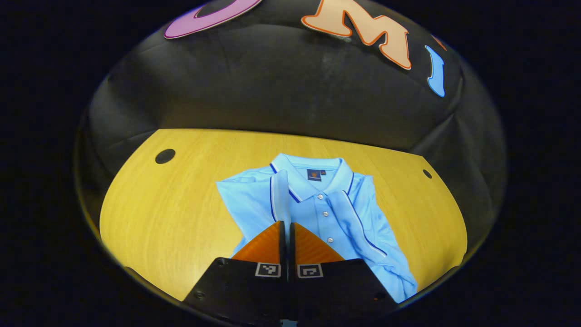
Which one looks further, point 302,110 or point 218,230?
point 302,110

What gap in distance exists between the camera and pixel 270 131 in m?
0.358

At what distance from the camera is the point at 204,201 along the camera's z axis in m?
0.184

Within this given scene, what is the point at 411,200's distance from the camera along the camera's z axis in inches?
9.89

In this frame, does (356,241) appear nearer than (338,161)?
Yes

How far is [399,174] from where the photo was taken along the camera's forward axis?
0.327 m

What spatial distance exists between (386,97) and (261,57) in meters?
0.313

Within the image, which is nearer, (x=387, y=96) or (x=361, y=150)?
(x=387, y=96)

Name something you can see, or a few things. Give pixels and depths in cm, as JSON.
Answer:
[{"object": "light blue polo shirt", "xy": [331, 213], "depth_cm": 19.6}, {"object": "wooden table", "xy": [172, 218], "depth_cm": 14.5}]

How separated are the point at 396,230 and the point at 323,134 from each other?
315 mm

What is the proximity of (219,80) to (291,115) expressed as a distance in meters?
0.188

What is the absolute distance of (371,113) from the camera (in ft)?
1.040

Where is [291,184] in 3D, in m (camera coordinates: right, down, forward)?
(0.002, 0.035, 0.232)

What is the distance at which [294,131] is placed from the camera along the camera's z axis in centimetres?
36.3

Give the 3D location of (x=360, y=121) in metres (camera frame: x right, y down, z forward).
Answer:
(0.186, -0.133, 0.340)

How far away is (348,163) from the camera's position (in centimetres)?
32.3

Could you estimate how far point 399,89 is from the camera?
247 millimetres
